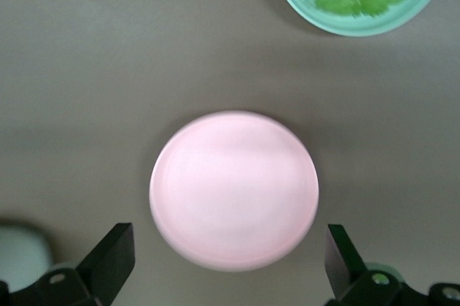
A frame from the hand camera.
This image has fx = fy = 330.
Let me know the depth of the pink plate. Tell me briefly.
Maybe 405 millimeters.
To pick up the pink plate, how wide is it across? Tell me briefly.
Close to 203 millimeters.
